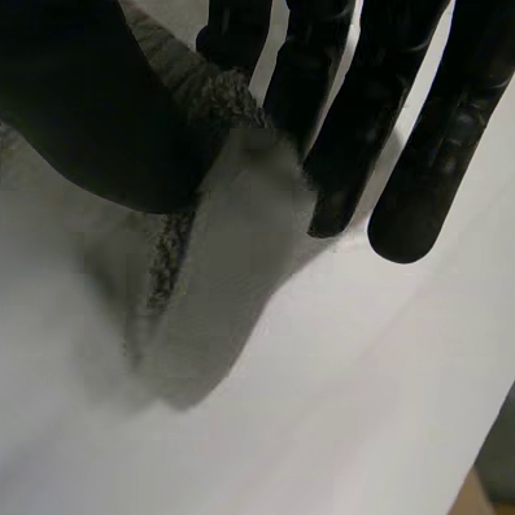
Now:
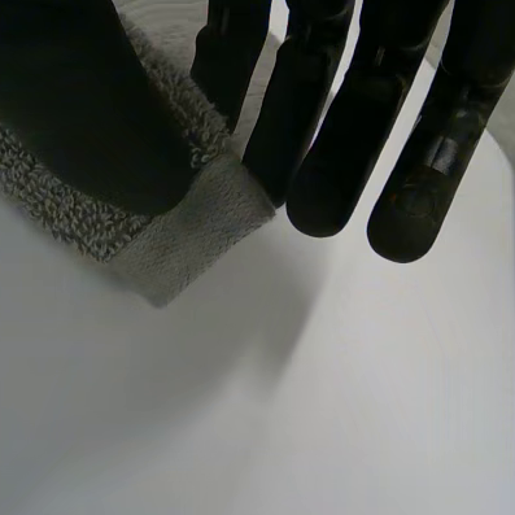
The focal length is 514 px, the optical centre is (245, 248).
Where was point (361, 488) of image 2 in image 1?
[371, 431]
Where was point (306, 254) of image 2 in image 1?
[385, 292]
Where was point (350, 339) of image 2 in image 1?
[394, 349]
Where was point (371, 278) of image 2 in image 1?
[421, 311]
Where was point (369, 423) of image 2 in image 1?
[387, 399]
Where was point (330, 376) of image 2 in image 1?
[375, 369]
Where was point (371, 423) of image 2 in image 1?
[389, 400]
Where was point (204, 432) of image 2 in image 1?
[307, 384]
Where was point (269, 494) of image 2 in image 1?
[327, 420]
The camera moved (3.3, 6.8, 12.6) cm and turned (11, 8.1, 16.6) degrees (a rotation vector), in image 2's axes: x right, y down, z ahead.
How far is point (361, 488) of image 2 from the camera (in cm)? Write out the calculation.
Same point in image 1: (371, 431)
Lens distortion: small
Corrected for the turn = (371, 431) rotated by (-11, -8.1, -16.6) degrees = (368, 505)
Parallax in y = 505 - 488 = 17 px
Pixels from centre = 505 - 248 = 257 px
Depth = (focal length · move down - pixels from centre · move ahead) / parallax = (514 · 6.8 - 257 · 12.6) / 17 = (3495.2 - 3238.2) / 17 = 257 / 17 = 15.1 cm
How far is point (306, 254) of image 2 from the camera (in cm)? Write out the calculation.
Same point in image 1: (385, 292)
Lens distortion: small
Corrected for the turn = (385, 292) rotated by (-11, -8.1, -16.6) degrees = (334, 358)
Parallax in y = 358 - 254 = 104 px
Pixels from centre = 358 - 248 = 110 px
Depth = (focal length · move down - pixels from centre · move ahead) / parallax = (514 · 6.8 - 110 · 12.6) / 104 = (3495.2 - 1386) / 104 = 2109.2 / 104 = 20.3 cm
